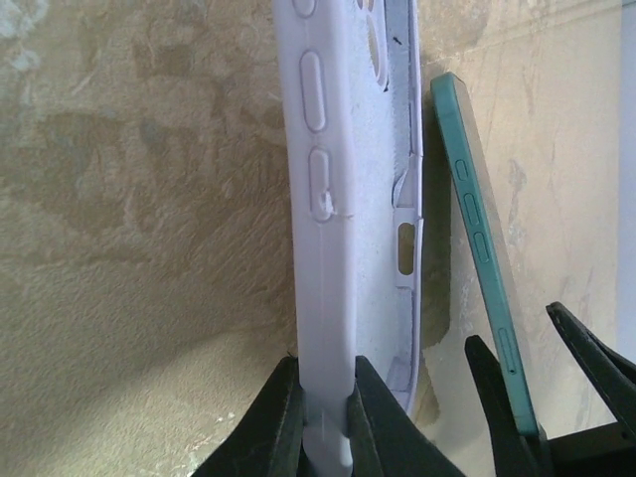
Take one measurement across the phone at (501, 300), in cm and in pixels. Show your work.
Actual size ≈ 14.7 cm
Endpoints: (444, 73), (536, 435)
Size in pixels = sqrt((536 - 444)^2 + (435 - 73)^2) = 374 px
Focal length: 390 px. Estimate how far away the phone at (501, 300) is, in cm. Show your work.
Distance from the camera = focal length * actual size / size in pixels = 390 * 14.7 / 374 = 15.3 cm
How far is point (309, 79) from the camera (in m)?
0.064
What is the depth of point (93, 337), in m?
0.085
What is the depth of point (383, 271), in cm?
12.5
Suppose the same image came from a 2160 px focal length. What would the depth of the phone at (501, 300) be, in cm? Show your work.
Distance from the camera = focal length * actual size / size in pixels = 2160 * 14.7 / 374 = 84.9 cm
